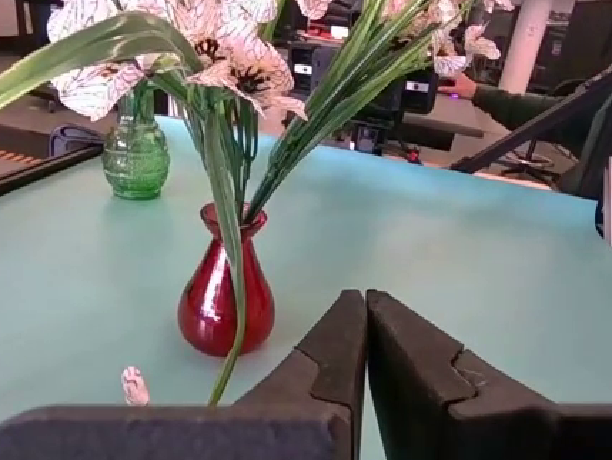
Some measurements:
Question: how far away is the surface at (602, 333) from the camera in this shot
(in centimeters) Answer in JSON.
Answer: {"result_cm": 41.1}

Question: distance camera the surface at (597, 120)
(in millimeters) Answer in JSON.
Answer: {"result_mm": 688}

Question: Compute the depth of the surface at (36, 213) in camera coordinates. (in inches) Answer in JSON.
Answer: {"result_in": 19.1}

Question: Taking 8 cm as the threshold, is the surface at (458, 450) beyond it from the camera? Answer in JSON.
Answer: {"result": false}

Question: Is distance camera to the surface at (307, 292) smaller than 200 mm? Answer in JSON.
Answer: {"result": false}

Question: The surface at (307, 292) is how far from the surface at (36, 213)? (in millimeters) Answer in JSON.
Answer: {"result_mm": 296}

